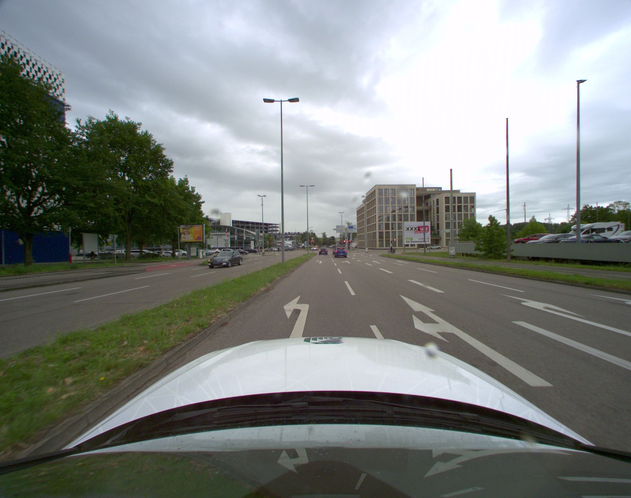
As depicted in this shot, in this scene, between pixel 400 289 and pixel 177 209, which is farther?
pixel 177 209

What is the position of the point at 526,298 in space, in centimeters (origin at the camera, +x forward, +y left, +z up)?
(671, -587, -144)

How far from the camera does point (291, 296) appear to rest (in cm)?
731

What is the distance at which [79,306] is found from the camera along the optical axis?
6461 mm

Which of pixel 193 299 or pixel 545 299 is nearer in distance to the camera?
pixel 193 299

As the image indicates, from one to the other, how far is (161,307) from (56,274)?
1970 cm

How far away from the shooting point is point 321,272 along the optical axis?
14.0 meters

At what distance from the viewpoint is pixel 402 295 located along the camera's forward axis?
727 centimetres

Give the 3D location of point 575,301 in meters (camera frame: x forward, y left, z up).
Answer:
(6.32, -6.84, -1.44)

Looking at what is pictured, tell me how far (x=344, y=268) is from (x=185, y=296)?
39.7ft

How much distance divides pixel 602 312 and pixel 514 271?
311 inches

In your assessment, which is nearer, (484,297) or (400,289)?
(484,297)

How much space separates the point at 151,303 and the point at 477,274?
1436cm

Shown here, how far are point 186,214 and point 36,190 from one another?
1992 cm

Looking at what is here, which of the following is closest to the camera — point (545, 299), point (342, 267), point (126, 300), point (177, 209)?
point (545, 299)

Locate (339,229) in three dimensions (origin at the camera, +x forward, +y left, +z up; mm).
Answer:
(56697, -4840, 4246)

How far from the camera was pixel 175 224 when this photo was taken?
36623 mm

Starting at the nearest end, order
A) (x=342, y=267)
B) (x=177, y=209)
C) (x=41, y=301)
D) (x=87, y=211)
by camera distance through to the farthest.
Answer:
(x=41, y=301)
(x=342, y=267)
(x=87, y=211)
(x=177, y=209)

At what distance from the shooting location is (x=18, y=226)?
2130 cm

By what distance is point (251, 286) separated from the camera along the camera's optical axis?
25.0ft

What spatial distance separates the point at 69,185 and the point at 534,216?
74252mm

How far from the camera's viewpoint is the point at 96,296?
8.07m

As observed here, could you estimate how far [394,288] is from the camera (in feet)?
28.6
